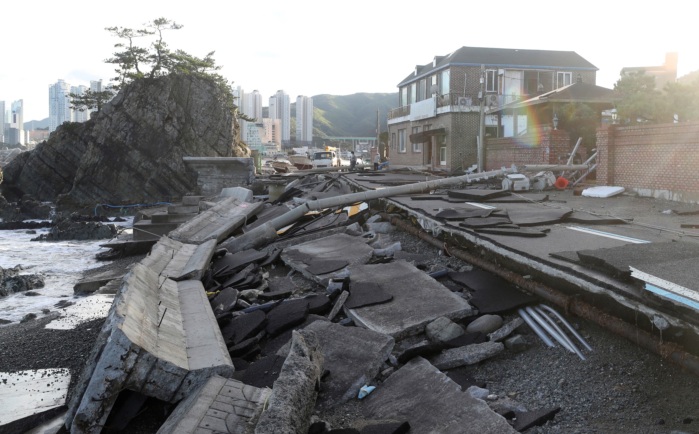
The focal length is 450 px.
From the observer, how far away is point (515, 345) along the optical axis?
4.11 meters

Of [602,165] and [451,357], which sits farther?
[602,165]

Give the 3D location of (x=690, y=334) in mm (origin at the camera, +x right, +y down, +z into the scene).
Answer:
(2357, 812, 3105)

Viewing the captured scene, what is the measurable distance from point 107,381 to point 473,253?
4676 mm

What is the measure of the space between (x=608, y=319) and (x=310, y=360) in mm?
2470

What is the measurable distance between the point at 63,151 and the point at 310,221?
3264 cm

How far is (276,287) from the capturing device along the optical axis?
21.2ft

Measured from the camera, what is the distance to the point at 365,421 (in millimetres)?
3174

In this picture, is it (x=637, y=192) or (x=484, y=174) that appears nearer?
(x=637, y=192)

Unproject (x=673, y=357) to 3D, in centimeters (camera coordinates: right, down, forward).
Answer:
(231, 100, 321)

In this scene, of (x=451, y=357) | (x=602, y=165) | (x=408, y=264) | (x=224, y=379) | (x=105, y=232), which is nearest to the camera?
(x=224, y=379)

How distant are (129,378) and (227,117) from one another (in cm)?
3429

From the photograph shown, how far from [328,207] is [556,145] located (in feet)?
32.5

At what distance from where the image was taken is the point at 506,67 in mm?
29609

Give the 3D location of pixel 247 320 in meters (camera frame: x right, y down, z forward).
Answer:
(-1.13, 1.15, 5.00)

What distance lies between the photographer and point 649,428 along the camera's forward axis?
2.85m

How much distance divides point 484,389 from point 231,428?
1.95 metres

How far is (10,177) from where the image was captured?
34.7 meters

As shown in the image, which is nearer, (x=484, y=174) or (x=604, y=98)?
(x=484, y=174)

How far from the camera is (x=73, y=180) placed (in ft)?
114

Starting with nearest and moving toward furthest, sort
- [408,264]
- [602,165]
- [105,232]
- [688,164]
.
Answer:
[408,264] < [688,164] < [602,165] < [105,232]

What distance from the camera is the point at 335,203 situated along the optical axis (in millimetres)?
10750

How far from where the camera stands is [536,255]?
4.78 m
